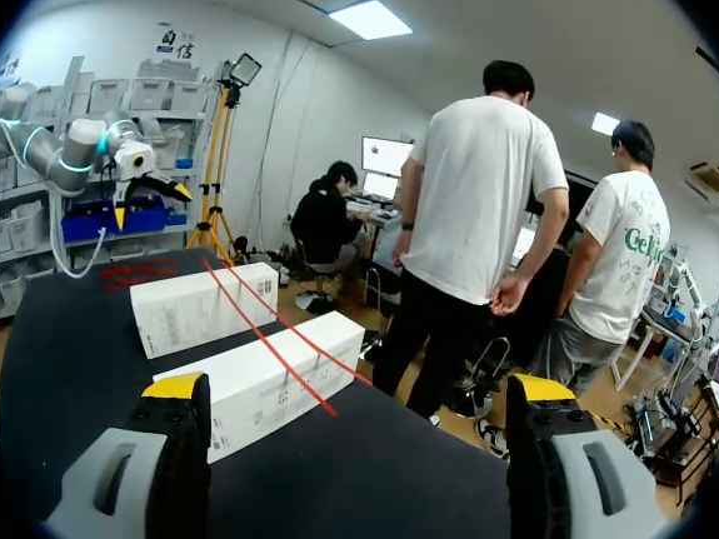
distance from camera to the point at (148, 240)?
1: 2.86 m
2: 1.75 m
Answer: 2: 1.75 m
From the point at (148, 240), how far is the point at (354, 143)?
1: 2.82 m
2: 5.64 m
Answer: 1: 2.82 m
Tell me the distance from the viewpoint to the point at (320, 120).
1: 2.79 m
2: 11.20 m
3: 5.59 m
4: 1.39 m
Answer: 1: 2.79 m
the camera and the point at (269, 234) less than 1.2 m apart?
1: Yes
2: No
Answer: 2: No
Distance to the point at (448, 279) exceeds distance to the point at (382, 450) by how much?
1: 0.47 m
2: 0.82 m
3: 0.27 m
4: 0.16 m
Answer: 1: 0.47 m
